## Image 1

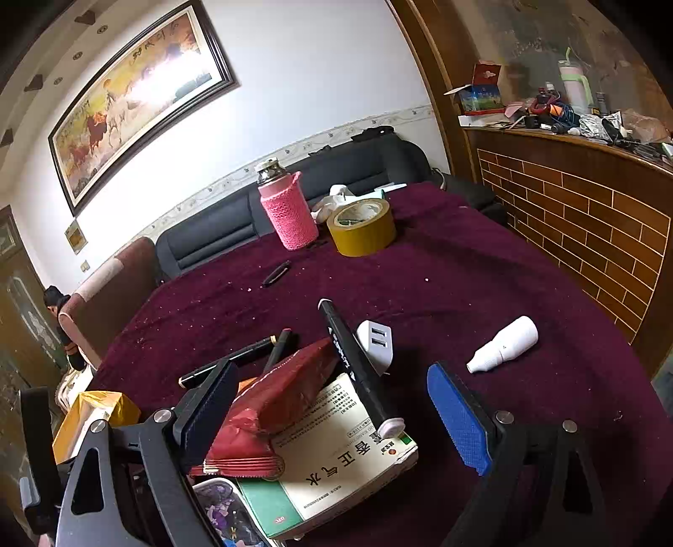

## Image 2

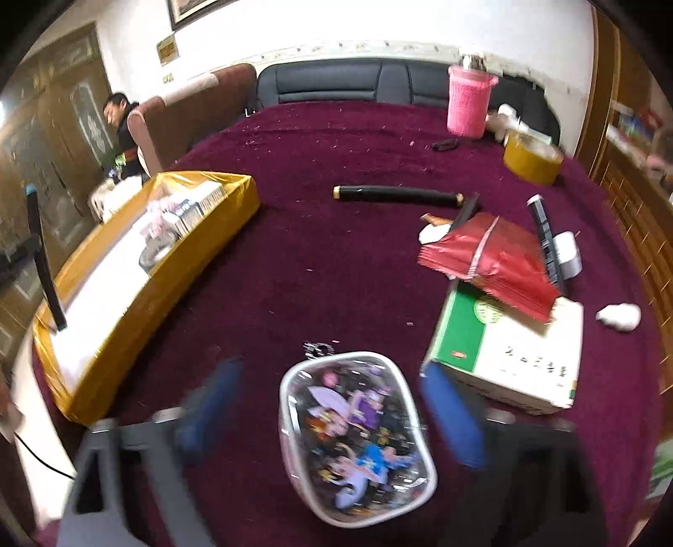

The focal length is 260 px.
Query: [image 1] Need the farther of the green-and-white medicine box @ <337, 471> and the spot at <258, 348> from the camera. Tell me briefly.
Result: The spot at <258, 348>, I'd say.
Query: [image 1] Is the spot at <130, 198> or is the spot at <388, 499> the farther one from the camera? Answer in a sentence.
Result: The spot at <130, 198> is further.
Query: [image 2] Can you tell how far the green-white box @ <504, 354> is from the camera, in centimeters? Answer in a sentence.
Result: The depth is 12 cm.
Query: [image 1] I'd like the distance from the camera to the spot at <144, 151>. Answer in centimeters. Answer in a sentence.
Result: I'd say 132 cm.
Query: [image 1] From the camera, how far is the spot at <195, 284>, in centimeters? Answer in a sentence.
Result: Its depth is about 59 cm.
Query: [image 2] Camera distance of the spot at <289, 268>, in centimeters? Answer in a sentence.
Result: The depth is 24 cm.
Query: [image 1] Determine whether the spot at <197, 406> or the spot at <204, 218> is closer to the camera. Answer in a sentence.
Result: The spot at <197, 406> is the nearer one.
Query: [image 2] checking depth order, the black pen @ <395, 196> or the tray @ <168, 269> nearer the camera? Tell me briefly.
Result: The tray, I think.
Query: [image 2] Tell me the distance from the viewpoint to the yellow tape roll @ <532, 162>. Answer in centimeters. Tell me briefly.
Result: Roughly 28 cm.
